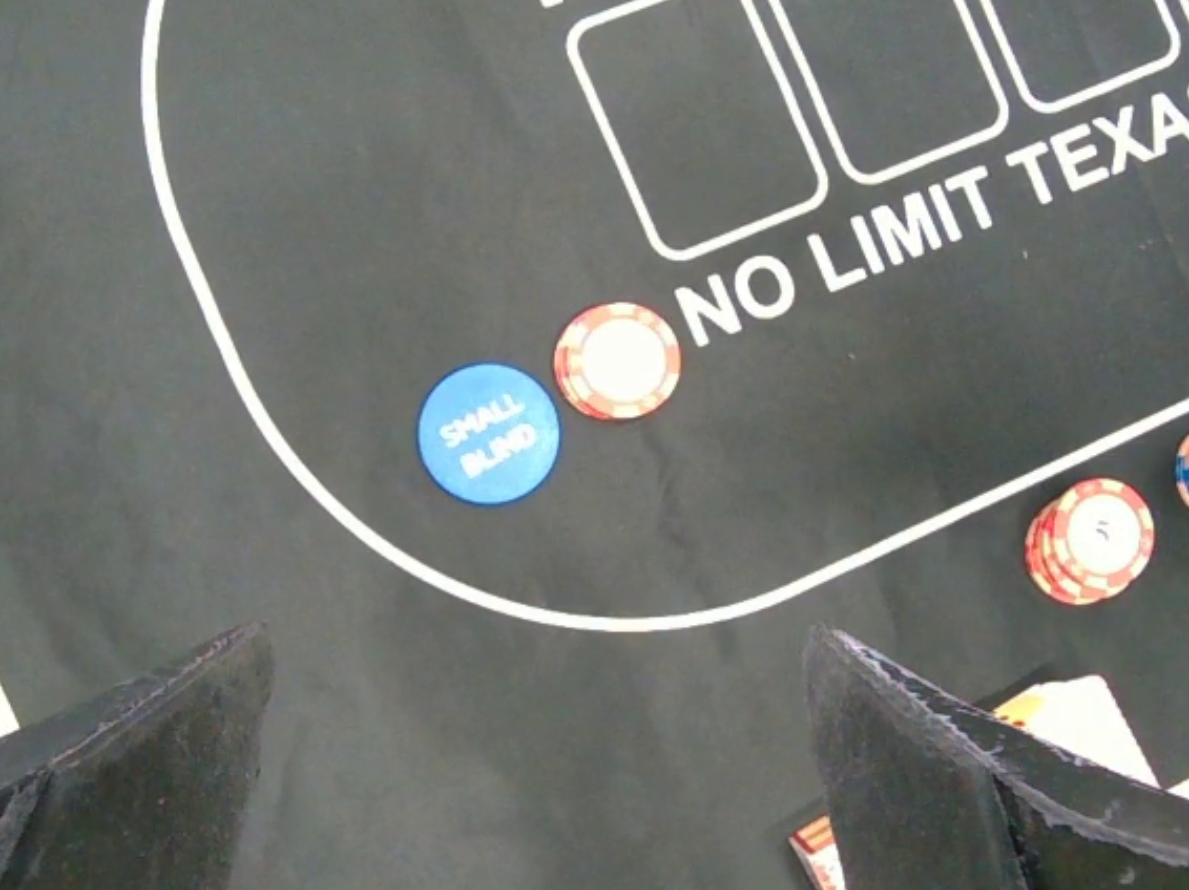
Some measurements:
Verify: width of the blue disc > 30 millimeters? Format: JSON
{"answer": true}
